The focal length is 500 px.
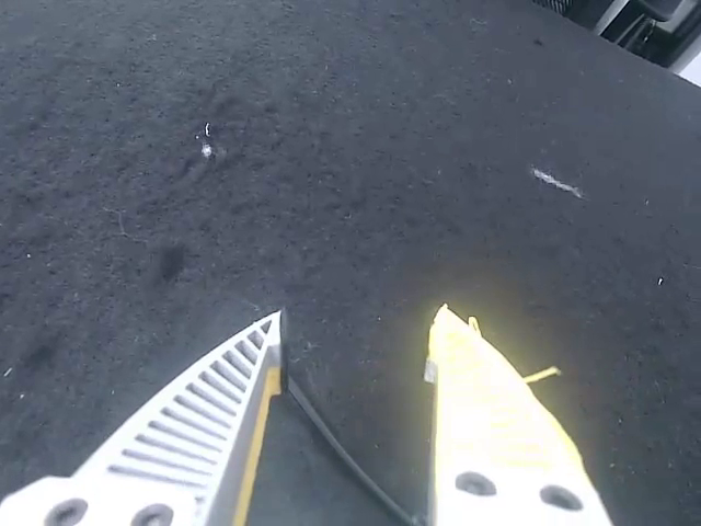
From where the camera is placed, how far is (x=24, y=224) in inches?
8.08

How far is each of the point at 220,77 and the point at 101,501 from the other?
246 mm

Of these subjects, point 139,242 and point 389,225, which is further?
point 389,225

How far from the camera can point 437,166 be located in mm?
275

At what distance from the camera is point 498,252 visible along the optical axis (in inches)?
9.92

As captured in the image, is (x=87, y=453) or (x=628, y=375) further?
(x=628, y=375)

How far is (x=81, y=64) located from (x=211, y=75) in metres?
0.07

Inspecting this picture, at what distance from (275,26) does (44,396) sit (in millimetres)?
241

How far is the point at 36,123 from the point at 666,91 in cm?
40.7

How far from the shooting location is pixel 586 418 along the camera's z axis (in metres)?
0.21

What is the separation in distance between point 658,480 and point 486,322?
93 millimetres

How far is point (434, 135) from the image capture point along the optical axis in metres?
0.29

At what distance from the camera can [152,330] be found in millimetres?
194

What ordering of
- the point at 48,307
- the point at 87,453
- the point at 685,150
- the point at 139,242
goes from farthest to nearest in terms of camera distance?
the point at 685,150, the point at 139,242, the point at 48,307, the point at 87,453

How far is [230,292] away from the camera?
0.21 meters

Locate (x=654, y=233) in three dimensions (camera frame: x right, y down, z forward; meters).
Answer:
(0.179, -0.012, 0.283)

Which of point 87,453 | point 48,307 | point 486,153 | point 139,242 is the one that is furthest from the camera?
point 486,153

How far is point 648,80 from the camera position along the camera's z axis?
1.206 ft

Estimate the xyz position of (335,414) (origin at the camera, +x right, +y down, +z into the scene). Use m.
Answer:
(-0.001, 0.062, 0.193)

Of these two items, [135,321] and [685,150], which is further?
[685,150]

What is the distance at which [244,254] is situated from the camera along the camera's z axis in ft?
0.72

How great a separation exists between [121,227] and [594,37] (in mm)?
369

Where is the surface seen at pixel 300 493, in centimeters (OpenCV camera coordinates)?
(-1.3, 8.4, 17.6)
